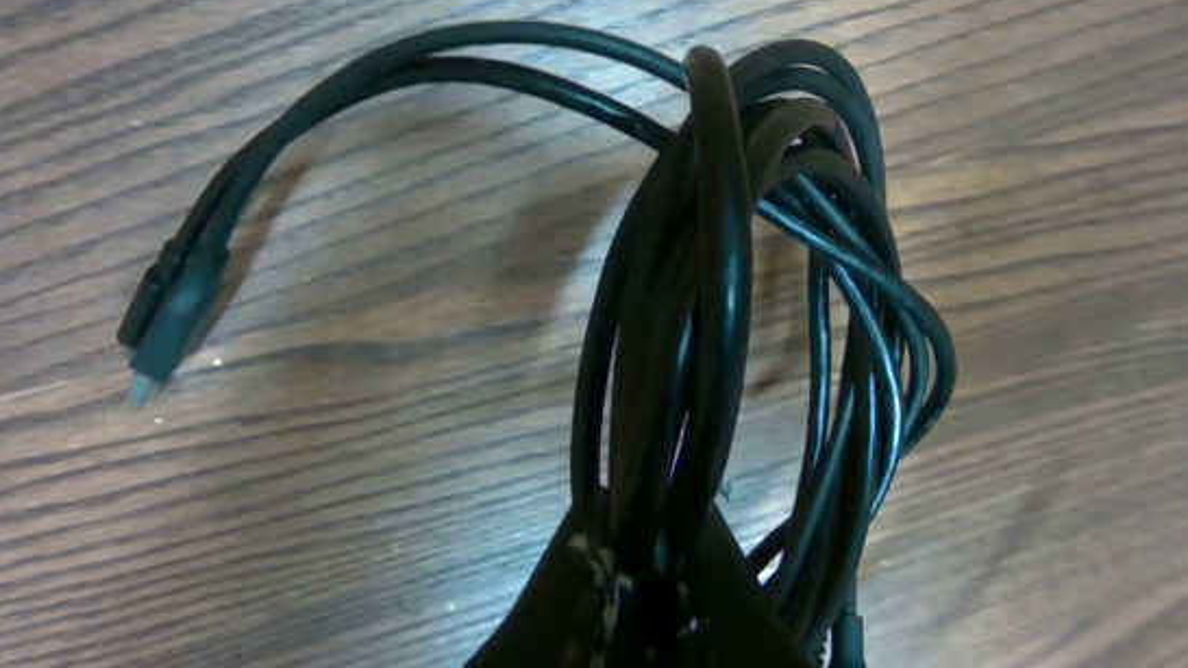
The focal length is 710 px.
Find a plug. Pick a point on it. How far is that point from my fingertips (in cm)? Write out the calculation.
Where the fingertips would meet: at (655, 527), depth ≈ 9.5 cm
Plug: at (177, 290), depth ≈ 16.5 cm
Ahead = object depth − fingertip depth = 16.5 − 9.5 = 7.0 cm
Right of the fingertips ≈ -11.3 cm
Down from the fingertips ≈ -3.1 cm
Total distance = √(ahead² + right² + down²) = √(7.0² + (-11.3)² + (-3.1)²) = 13.6 cm
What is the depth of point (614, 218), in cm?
18.8
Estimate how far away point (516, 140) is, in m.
0.181
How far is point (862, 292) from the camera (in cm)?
14.4
